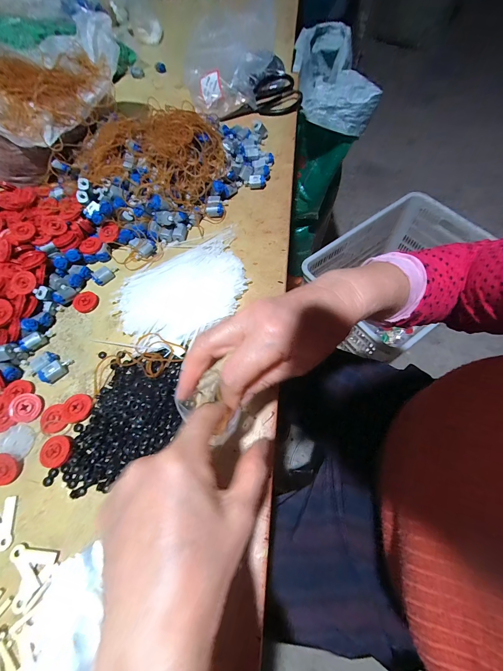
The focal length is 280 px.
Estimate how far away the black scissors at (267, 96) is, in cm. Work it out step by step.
Opposite edges: (220, 118), (296, 111)
Real size parallel to the image plane ≈ 16.0 cm
Size in the image = √((296 - 220)² + (118 - 111)²) = 76 px
Distance = focal length × real size / size in the image = 280 × 16.0 / 76 = 58.9 cm
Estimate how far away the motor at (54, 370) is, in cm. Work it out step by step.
Opposite edges: (41, 381), (70, 361)
Real size parallel to the image plane ≈ 4.4 cm
Size in the image = √((70 - 41)² + (381 - 361)²) = 35 px
Distance = focal length × real size / size in the image = 280 × 4.4 / 35 = 35.2 cm
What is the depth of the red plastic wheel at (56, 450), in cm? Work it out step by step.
Opposite edges: (55, 435), (55, 468)
Real size parallel to the image plane ≈ 3.6 cm
Size in the image = 468 - 435 = 33 px
Distance = focal length × real size / size in the image = 280 × 3.6 / 33 = 30.5 cm
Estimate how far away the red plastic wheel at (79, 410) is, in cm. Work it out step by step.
Opposite edges: (62, 405), (93, 405)
Real size parallel to the image plane ≈ 3.6 cm
Size in the image = 93 - 62 = 31 px
Distance = focal length × real size / size in the image = 280 × 3.6 / 31 = 32.5 cm
